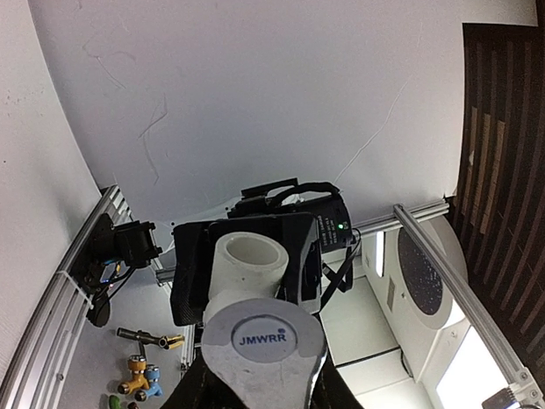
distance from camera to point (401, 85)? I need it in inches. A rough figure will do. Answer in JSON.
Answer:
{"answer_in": 25}
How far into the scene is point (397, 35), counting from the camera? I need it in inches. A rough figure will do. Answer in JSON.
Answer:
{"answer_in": 22}
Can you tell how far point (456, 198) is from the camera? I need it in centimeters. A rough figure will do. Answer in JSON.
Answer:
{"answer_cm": 241}
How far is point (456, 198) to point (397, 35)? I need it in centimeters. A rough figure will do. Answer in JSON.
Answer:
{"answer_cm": 235}
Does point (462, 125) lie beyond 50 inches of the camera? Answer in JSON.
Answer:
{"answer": false}
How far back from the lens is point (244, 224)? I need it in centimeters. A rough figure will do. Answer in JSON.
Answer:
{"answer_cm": 19}
